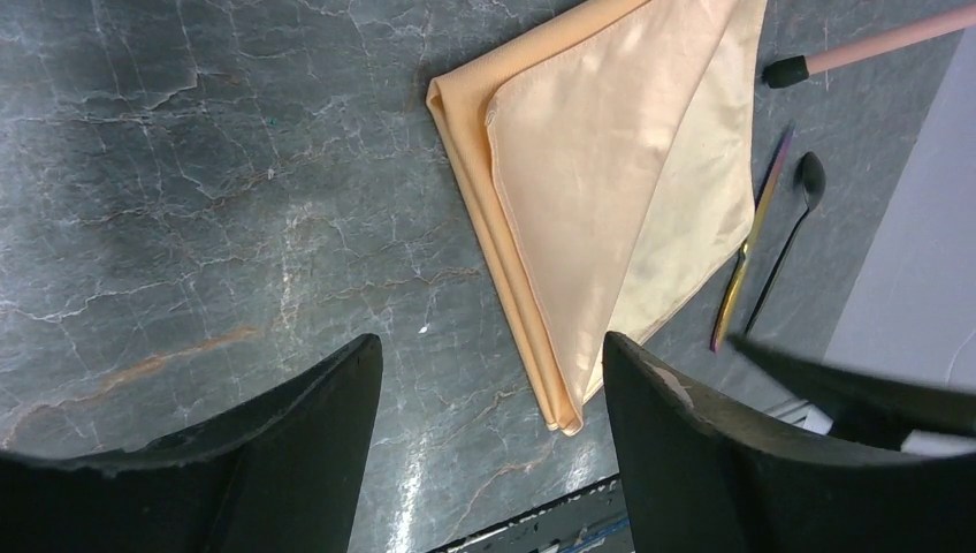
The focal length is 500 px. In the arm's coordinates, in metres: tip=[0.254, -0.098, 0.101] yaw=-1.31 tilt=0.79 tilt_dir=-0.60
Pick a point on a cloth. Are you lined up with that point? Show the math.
Cloth: pixel (594, 120)
Going straight down, the gripper lands at: (361, 254)
Offset right in the picture ≈ 0.137 m
Offset up in the picture ≈ 0.048 m
Picture right, in the arm's axes = (cos(yaw), sin(yaw)) = (cos(-1.31), sin(-1.31)) = (0.258, -0.966)
Picture up, in the arm's axes = (-sin(yaw), cos(yaw)) = (0.966, 0.258)
Move = offset right × picture right + offset up × picture up = 0.137 × (0.258, -0.966) + 0.048 × (0.966, 0.258) = (0.082, -0.120) m
New position = tip + move = (0.254, -0.098) + (0.082, -0.120) = (0.336, -0.218) m
Length of the move = √(0.082² + (-0.120)²) = 0.145 m
Lined up (within 0.02 m)? 0.145 ≥ 0.02, so no
